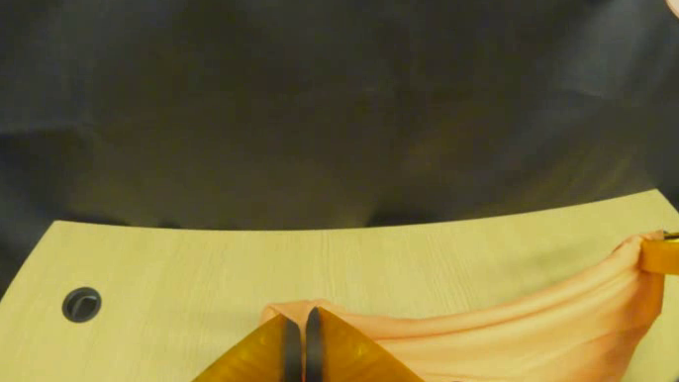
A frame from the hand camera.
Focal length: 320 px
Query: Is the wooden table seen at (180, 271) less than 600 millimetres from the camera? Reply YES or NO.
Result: YES
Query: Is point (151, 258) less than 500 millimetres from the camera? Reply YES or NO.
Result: YES
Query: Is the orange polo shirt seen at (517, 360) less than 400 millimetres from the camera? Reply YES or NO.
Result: YES
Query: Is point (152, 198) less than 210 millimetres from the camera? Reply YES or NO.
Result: NO
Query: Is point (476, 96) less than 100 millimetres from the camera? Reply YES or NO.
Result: NO
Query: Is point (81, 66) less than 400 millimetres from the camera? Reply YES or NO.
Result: YES
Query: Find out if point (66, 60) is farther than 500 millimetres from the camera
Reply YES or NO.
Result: NO
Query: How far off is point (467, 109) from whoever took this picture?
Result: roughly 305 millimetres
